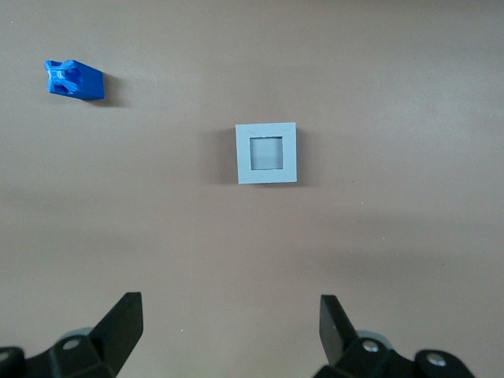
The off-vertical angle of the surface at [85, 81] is 4 degrees.
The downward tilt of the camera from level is 81 degrees.
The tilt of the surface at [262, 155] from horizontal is 2 degrees.
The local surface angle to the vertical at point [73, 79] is 25 degrees.
